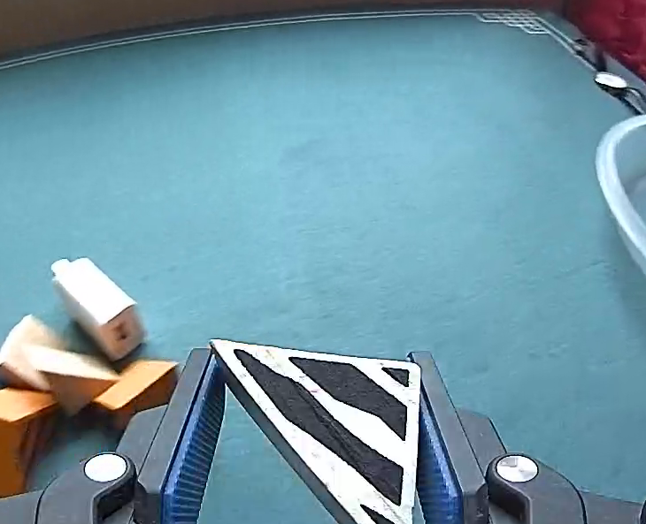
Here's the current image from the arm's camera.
does the camera sit more than 15 cm from the striped wedge near [338, 433]
Answer: no
Give the depth of the green table near [351, 172] relative to the camera.
Answer: 34.9 cm
Is pixel [525, 365] nearer to the point the photo was taken from than pixel [479, 468]?
Answer: no
which one is more distant pixel [346, 345] or pixel [309, 465]
Answer: pixel [346, 345]
Say which is more distant from the camera: pixel [462, 457] or pixel [597, 2].
Answer: pixel [597, 2]
